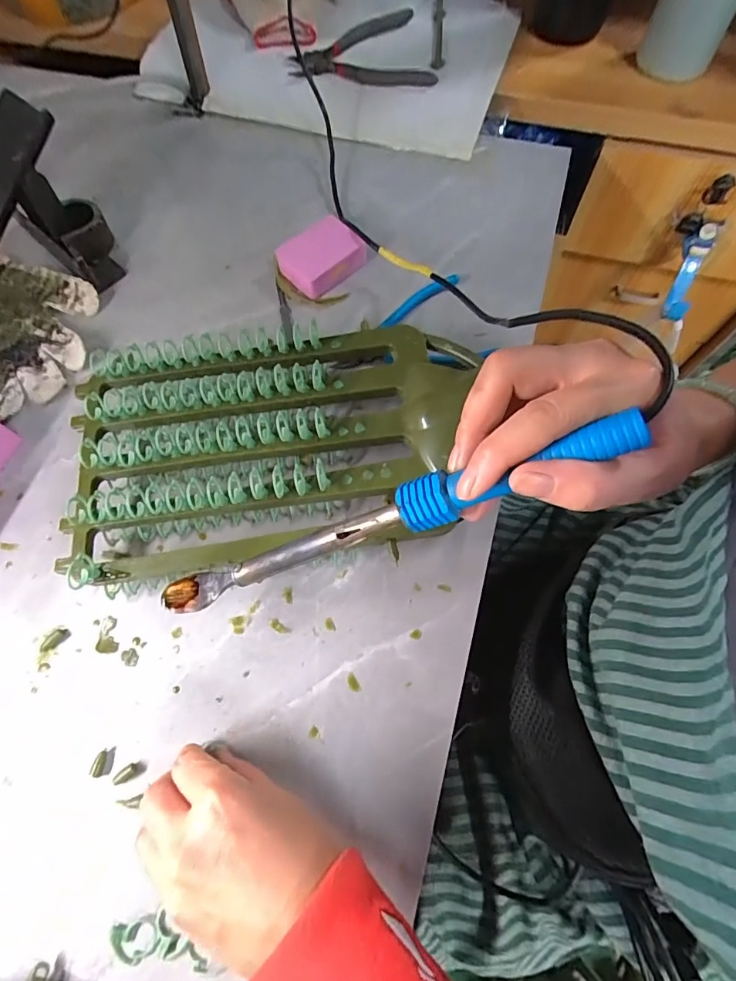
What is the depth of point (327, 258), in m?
0.448
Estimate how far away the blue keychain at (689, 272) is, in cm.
61.5
